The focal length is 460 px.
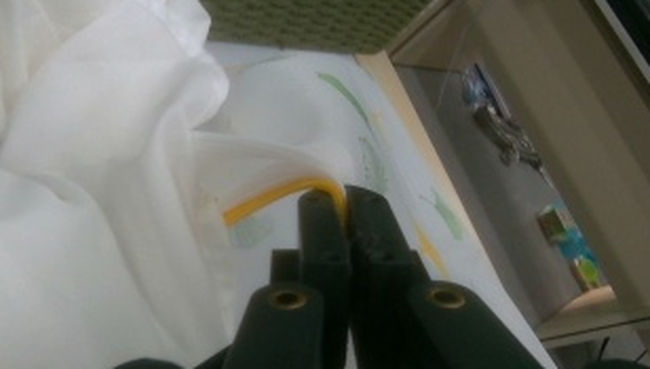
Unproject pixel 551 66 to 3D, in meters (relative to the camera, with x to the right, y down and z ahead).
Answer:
(0.665, -0.348, 1.399)

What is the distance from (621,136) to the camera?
4.242ft

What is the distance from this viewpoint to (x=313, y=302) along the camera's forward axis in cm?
6.9

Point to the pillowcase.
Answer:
(271, 201)

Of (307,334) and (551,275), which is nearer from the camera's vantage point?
(307,334)

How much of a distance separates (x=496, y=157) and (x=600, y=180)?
2.061 ft

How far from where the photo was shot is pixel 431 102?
1877 mm

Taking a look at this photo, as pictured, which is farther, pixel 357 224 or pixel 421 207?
pixel 421 207

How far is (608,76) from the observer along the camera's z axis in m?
1.30

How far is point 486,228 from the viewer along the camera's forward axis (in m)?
1.70

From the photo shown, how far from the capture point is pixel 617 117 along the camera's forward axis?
1.29 meters

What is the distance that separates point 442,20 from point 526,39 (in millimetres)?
302

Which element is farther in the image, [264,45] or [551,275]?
[551,275]

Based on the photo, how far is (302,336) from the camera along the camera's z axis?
0.06m

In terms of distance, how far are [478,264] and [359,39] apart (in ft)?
0.80

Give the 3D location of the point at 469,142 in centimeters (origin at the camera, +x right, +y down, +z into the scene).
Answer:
(57.9, -16.9, 189.5)

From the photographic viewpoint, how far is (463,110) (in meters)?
1.98

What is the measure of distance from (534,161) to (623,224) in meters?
0.71
